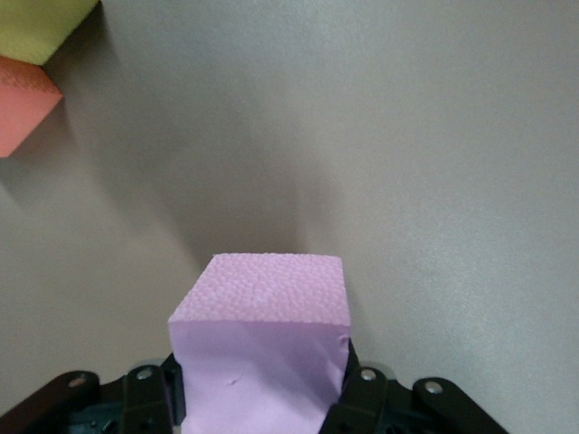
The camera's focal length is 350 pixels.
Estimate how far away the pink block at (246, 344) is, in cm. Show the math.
True size ≈ 6.1 cm
Endpoints: (172, 344), (347, 344)
Size in the image = 347 - 172 = 175 px
Depth = focal length * true size / size in the image = 350 * 6.1 / 175 = 12.2 cm
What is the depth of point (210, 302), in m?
0.129
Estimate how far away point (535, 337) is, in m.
0.214
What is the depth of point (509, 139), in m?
0.194
